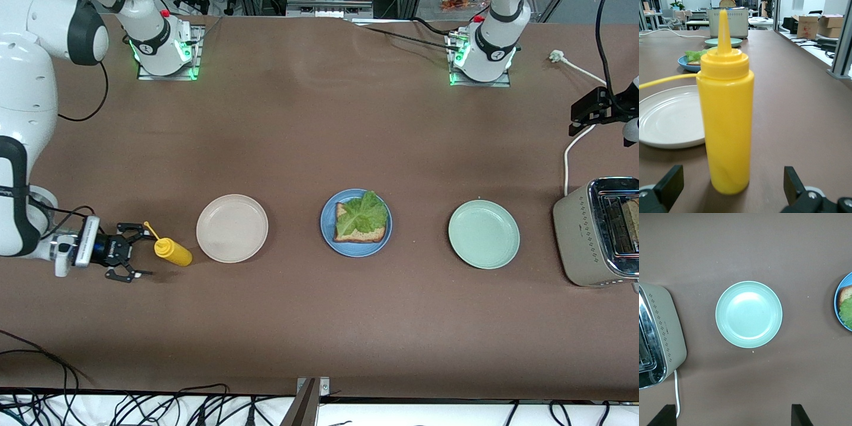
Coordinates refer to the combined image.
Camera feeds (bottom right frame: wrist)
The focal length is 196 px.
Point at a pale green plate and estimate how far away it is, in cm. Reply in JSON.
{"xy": [748, 314], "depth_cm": 59.3}
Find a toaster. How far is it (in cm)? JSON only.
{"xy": [669, 332], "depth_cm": 49.9}
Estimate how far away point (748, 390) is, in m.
0.64
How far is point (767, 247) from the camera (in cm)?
57.3
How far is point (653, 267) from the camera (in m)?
0.58
